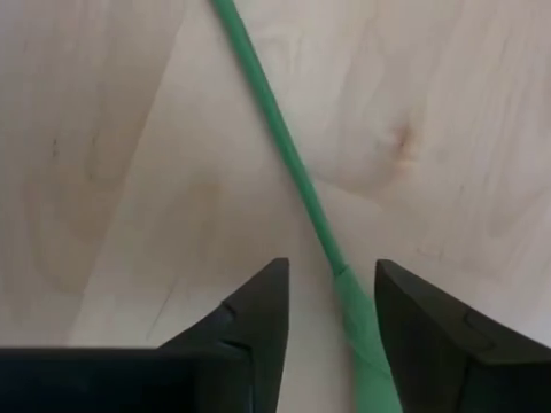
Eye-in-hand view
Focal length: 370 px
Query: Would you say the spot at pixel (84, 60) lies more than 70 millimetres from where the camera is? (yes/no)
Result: Yes.
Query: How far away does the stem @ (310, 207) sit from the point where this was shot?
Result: About 117 millimetres.
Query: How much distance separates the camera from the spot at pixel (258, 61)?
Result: About 105 millimetres.
